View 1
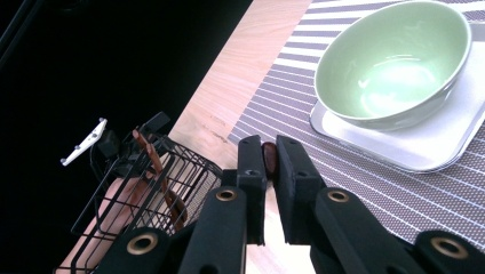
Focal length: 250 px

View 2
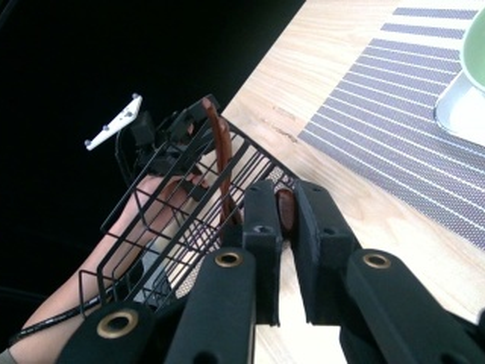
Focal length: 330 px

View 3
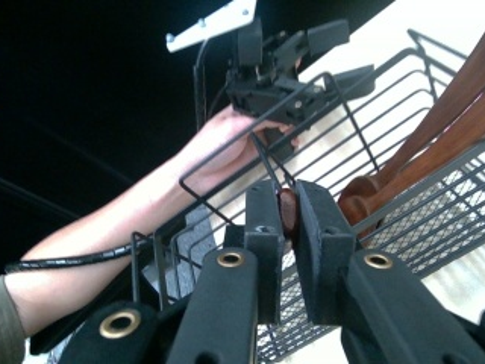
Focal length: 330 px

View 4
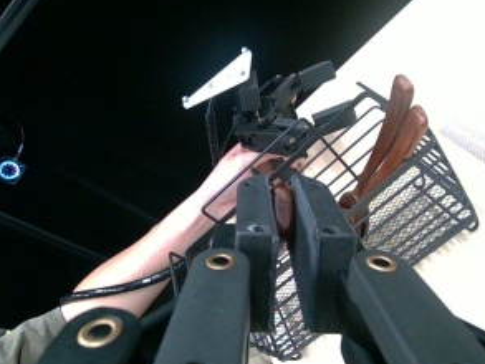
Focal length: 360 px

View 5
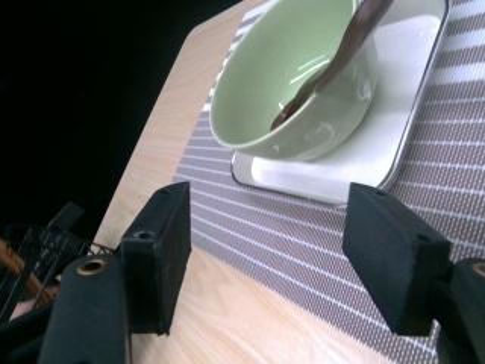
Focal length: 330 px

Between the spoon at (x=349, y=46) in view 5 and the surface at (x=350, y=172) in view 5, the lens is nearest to the spoon at (x=349, y=46) in view 5.
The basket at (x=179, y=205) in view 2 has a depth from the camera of 46.4 centimetres.
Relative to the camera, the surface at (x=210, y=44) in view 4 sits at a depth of 107.8 centimetres.
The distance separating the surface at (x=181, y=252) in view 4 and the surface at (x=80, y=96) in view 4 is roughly 83.8 centimetres.
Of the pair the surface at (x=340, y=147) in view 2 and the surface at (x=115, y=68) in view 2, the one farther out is the surface at (x=115, y=68) in view 2.
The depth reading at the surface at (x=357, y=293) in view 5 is 18.3 centimetres.
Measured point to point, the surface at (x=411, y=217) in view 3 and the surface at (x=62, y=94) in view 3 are 109.8 centimetres apart.
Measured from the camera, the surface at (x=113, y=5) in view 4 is 93.6 centimetres away.
